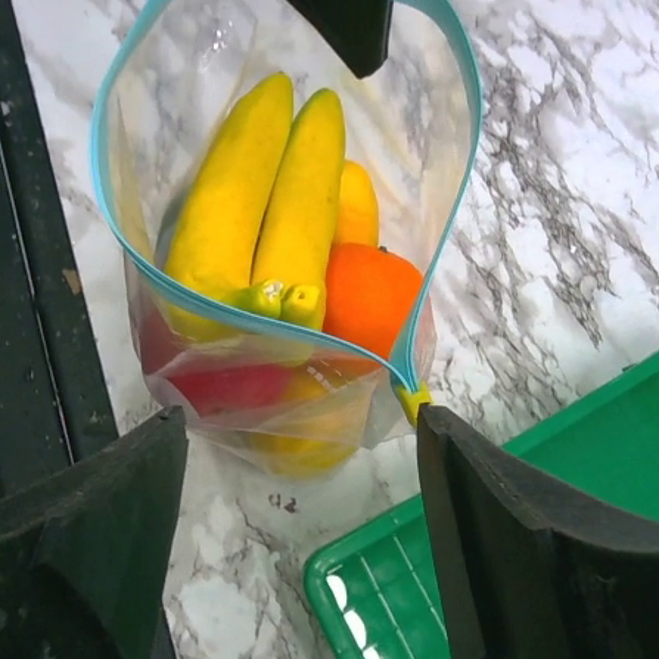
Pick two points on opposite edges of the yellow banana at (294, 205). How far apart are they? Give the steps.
Physical size ≈ 3.2 cm
Edges: (269, 202), (336, 211)
Apparent size = √((336 - 269)² + (211 - 202)²) = 68 px
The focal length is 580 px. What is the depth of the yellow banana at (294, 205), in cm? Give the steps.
Depth = focal length × physical size / apparent size = 580 × 3.2 / 68 = 27.3 cm
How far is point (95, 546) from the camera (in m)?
0.090
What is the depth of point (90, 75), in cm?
45.4
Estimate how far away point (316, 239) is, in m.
0.260
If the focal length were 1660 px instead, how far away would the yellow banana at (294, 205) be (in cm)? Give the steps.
Depth = focal length × physical size / apparent size = 1660 × 3.2 / 68 = 78.1 cm
